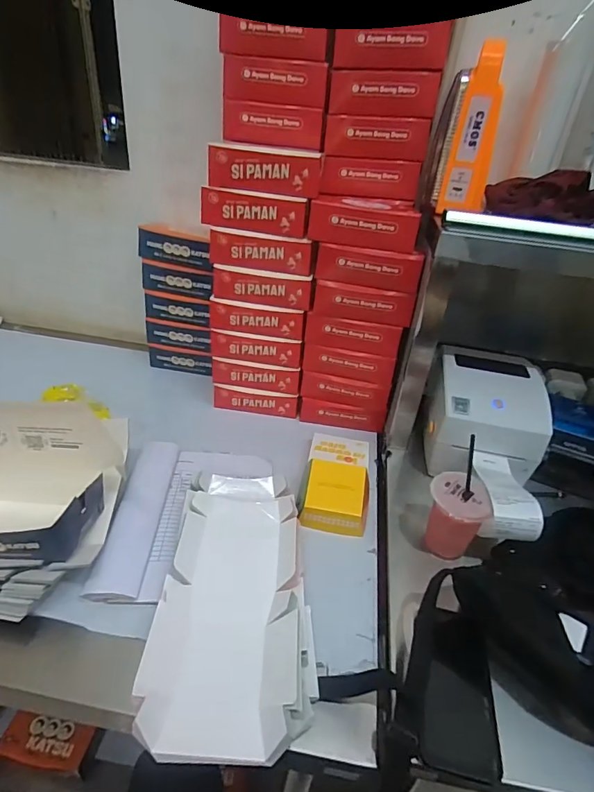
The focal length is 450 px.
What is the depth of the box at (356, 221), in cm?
75.8
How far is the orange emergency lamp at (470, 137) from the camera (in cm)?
67.7
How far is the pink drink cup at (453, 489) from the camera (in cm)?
64.0
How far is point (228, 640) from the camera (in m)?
0.562
